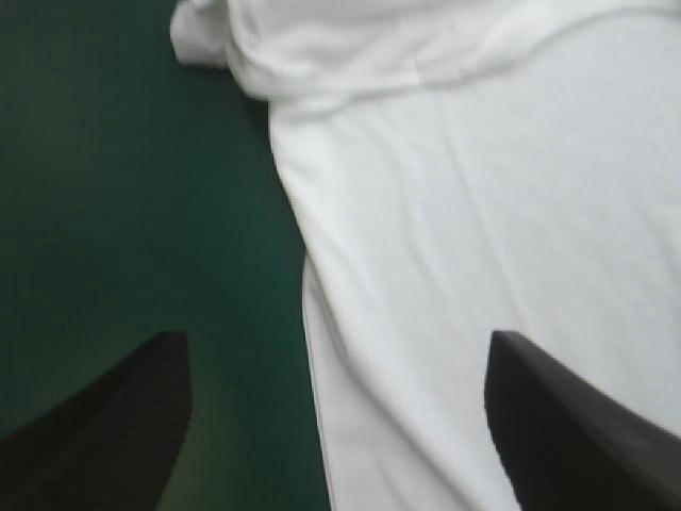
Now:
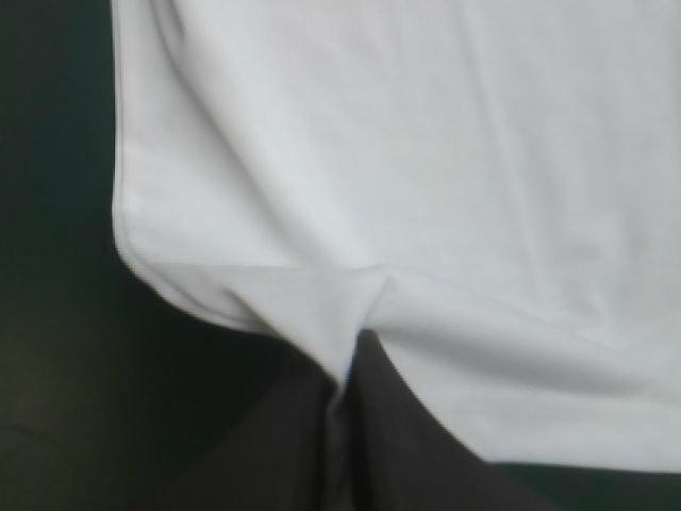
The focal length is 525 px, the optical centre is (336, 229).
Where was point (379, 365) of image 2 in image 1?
on the gripper
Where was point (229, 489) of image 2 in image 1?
on the gripper
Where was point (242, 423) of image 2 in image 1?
on the gripper
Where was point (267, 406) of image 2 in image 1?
on the gripper
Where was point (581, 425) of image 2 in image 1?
out of view
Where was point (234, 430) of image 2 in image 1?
on the gripper
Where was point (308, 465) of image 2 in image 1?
on the gripper
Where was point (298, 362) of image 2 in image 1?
on the gripper
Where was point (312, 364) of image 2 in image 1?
on the gripper
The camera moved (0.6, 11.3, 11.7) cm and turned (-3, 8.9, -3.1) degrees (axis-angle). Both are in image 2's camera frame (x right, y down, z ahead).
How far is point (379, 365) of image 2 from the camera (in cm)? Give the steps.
Same point in image 1: it moves with the camera, so can't triangulate
Estimated depth ≈ 9.8 cm
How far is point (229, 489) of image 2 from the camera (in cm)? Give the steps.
Same point in image 1: it moves with the camera, so can't triangulate
Estimated depth ≈ 6.2 cm
